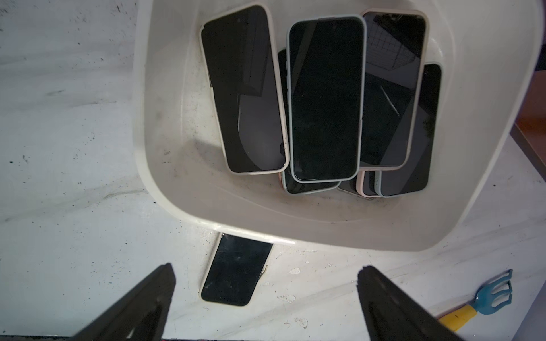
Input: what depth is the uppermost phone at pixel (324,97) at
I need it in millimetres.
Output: 191 millimetres
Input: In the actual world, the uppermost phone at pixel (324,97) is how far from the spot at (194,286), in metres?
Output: 0.281 metres
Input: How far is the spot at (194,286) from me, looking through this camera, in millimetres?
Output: 265 millimetres
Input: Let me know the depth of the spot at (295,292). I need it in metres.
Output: 0.300 metres
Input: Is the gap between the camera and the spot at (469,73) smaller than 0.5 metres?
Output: Yes
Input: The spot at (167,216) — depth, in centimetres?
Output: 23.7 centimetres
